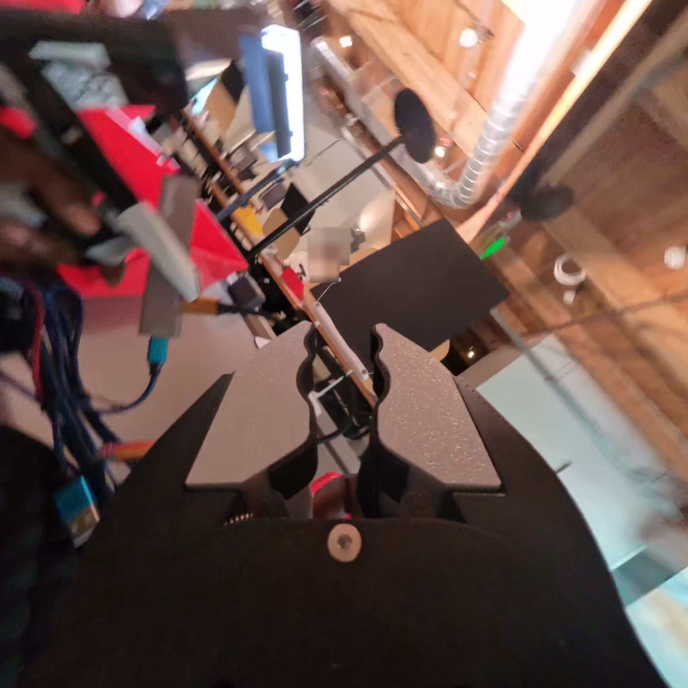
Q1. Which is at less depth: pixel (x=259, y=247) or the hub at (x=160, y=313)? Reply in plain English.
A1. For pixel (x=259, y=247) versus the hub at (x=160, y=313), closer to the camera is the hub at (x=160, y=313).

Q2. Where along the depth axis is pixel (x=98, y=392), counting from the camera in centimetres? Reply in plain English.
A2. Pixel (x=98, y=392) sits 22.8 centimeters from the camera.

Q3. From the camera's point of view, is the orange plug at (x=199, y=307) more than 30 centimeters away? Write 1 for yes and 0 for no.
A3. 0

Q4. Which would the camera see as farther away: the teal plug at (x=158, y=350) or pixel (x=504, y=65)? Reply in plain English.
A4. Between the teal plug at (x=158, y=350) and pixel (x=504, y=65), the one lying at greater depth is pixel (x=504, y=65).

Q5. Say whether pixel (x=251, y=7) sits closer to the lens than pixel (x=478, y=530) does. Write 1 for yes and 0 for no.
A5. 0

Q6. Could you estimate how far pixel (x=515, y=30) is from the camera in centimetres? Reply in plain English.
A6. The picture puts pixel (x=515, y=30) at a depth of 238.6 centimeters.

